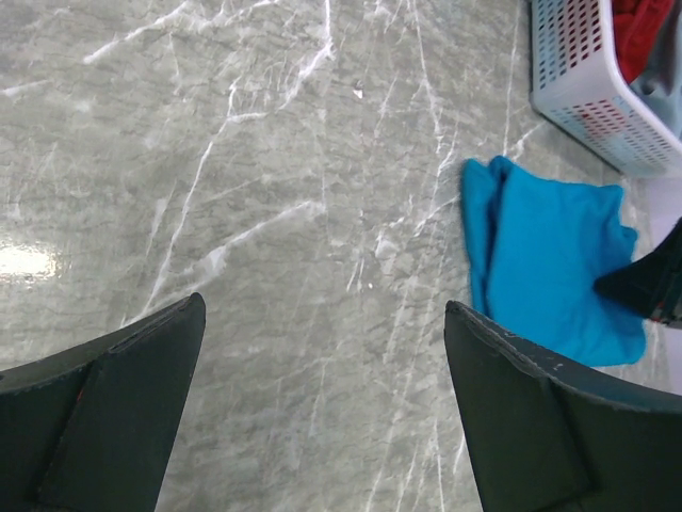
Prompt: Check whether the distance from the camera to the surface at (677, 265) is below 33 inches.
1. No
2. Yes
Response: 2.

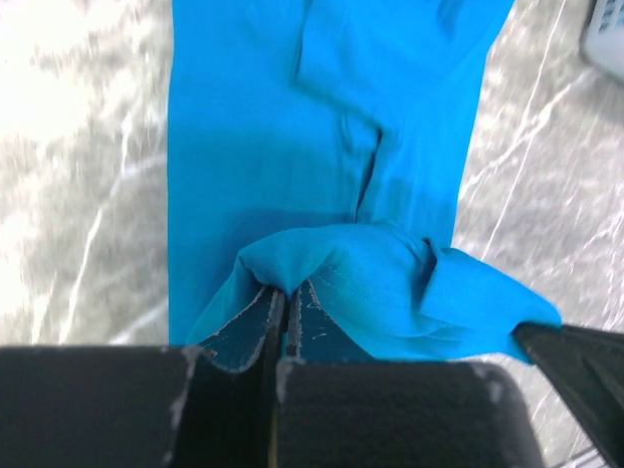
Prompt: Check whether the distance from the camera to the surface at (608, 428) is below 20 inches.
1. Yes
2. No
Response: 1.

